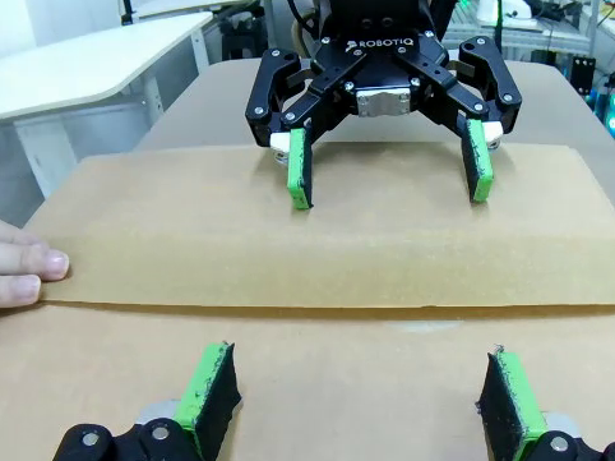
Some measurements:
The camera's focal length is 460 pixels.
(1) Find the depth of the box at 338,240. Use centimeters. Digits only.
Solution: 21.7
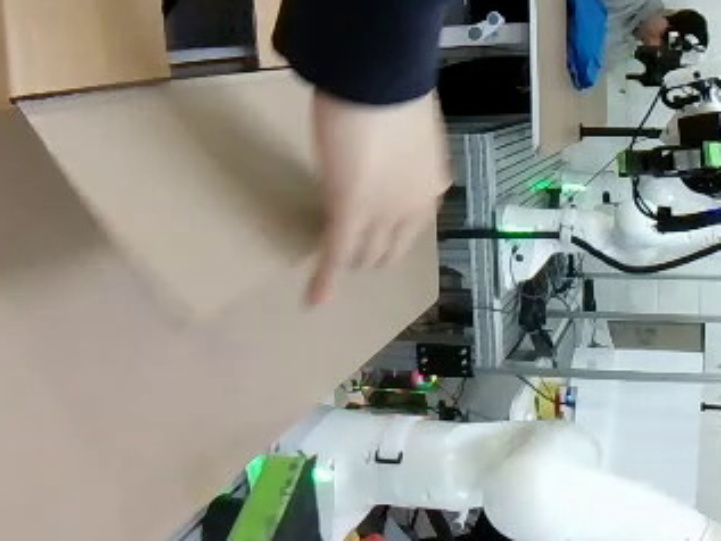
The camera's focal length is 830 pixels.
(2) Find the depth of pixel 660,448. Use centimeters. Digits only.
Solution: 199.9
